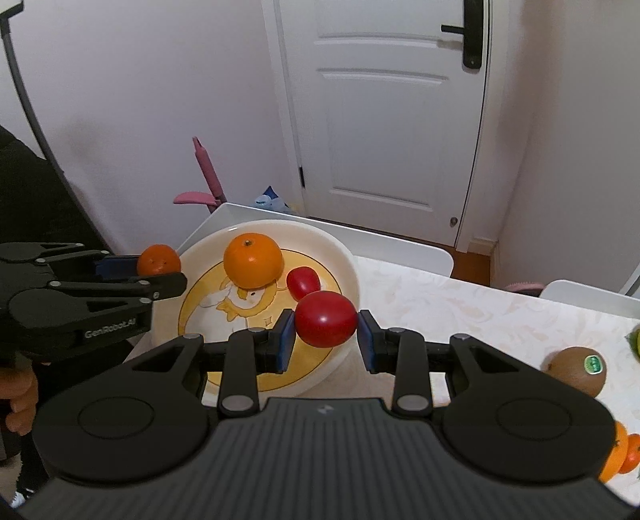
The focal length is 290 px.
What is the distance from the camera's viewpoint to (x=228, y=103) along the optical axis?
90.4 cm

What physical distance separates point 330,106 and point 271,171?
0.378 meters

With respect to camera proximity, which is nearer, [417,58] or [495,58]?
[495,58]

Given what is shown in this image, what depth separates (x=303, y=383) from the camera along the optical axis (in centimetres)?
19.1

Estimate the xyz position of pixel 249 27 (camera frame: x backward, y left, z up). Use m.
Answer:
(-0.849, 0.271, 0.796)

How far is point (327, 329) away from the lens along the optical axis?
129mm

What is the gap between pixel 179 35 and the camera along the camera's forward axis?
24.21 inches

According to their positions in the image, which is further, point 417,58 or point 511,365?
point 417,58

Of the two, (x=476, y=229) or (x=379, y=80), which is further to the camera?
(x=476, y=229)

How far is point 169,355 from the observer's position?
0.259 ft

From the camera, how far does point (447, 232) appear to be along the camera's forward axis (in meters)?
1.282

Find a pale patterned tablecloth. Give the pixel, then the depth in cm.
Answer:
[460,304], 26.0 cm

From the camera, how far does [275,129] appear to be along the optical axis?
1.198 m

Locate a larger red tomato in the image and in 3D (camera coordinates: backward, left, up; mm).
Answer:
[326,324], at (-130, -1, -35)

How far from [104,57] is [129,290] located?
684 millimetres

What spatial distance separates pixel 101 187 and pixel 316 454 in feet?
2.511

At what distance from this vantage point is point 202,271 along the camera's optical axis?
0.304 meters

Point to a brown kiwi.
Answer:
(578, 370)

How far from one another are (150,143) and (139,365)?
2.595ft

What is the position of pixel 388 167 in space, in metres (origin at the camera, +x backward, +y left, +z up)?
(-1.186, -0.266, 0.327)
